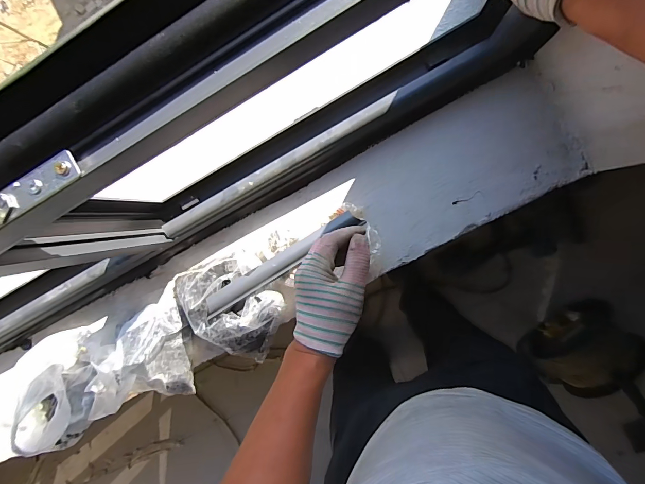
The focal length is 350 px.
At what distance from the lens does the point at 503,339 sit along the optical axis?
1.31 metres

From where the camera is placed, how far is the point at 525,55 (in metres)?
0.53

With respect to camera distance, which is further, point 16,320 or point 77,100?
point 16,320

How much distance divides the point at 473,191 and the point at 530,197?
0.09 m

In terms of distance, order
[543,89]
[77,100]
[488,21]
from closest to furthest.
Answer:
1. [77,100]
2. [488,21]
3. [543,89]

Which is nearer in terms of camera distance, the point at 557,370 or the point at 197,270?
the point at 197,270

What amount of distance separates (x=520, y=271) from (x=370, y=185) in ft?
3.06

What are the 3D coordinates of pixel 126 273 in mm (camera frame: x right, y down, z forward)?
(-358, 57, 641)

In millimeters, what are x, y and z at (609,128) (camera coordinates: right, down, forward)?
(378, -149, 463)

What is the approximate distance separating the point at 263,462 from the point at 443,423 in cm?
19.8

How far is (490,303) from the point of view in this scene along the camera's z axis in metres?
1.29

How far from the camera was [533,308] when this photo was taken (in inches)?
50.45

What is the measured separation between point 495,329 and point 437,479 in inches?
44.60

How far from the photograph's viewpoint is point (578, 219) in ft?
3.90

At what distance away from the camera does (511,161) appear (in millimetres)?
561

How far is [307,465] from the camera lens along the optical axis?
0.37m

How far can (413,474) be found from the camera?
12.76 inches

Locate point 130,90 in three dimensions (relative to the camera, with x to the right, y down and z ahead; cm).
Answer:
(-12.2, -9.7, 22.4)

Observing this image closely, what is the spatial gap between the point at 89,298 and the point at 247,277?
366 mm

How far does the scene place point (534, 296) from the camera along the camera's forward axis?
1273 mm

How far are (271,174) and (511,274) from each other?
1064 millimetres

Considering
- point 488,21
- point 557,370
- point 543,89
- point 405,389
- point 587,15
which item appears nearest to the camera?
point 587,15

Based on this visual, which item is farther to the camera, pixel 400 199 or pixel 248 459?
pixel 400 199
